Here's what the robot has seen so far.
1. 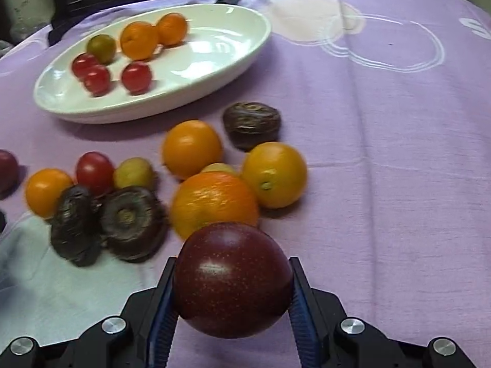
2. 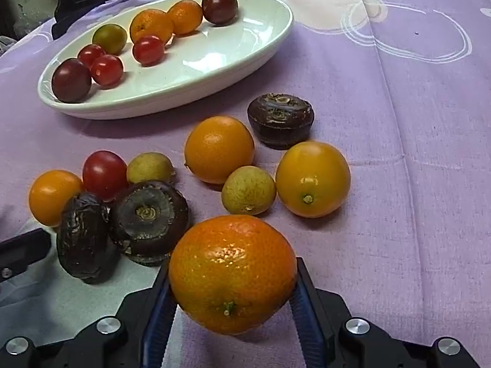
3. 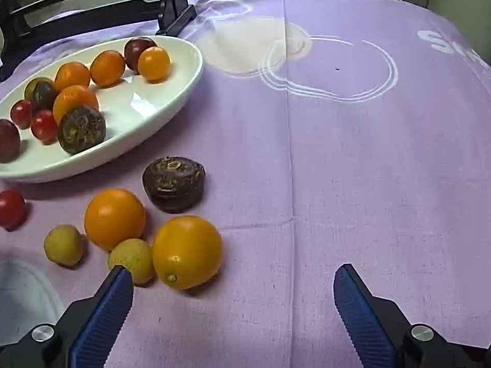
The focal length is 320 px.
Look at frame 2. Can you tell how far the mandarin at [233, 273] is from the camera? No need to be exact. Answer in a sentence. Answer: Seen from the camera, the mandarin at [233, 273] lies at a depth of 9 cm.
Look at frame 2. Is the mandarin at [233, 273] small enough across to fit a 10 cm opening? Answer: yes
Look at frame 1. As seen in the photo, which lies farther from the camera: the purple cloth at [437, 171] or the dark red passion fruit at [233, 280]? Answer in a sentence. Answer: Of the purple cloth at [437, 171] and the dark red passion fruit at [233, 280], the more remote from the camera is the purple cloth.
